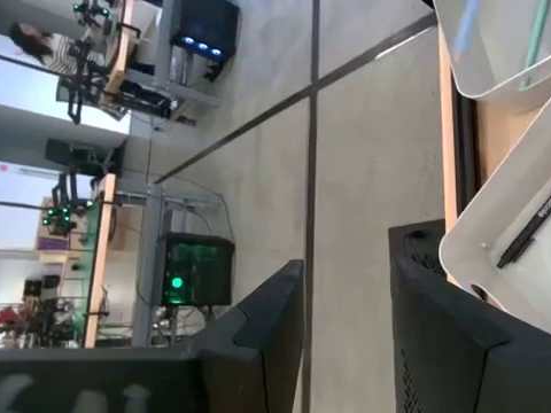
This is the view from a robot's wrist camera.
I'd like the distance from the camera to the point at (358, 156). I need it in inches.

65.9 in

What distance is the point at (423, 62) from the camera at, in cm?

144.7 cm

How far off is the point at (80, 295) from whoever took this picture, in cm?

234.6 cm

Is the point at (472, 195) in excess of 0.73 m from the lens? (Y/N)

N

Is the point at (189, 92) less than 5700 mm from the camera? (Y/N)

Y

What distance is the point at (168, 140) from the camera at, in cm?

401.1 cm

